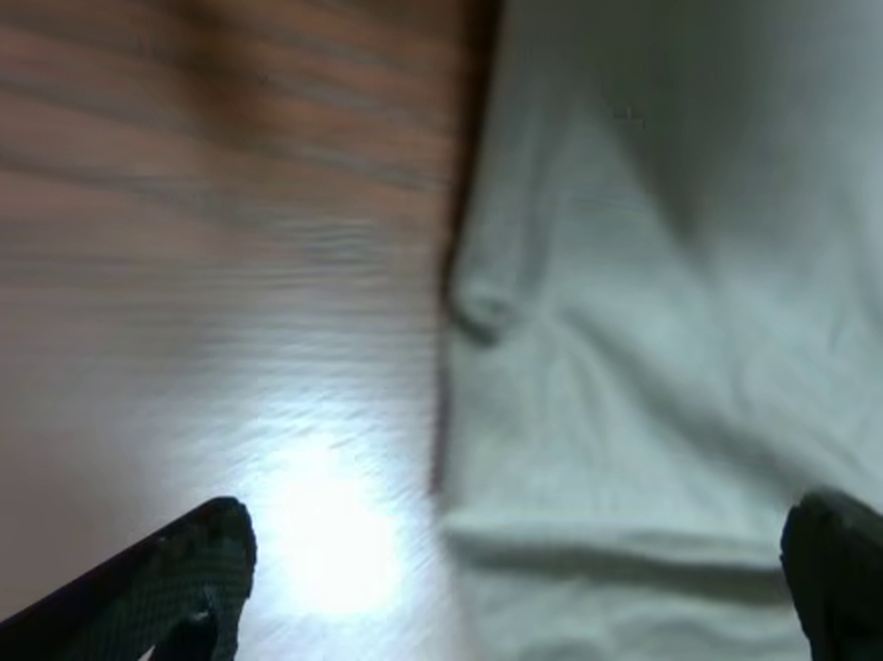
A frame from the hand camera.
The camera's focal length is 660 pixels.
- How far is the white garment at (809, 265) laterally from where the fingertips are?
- Looks like 3.6 inches to the right.
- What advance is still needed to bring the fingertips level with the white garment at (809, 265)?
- Something like 4.6 inches.
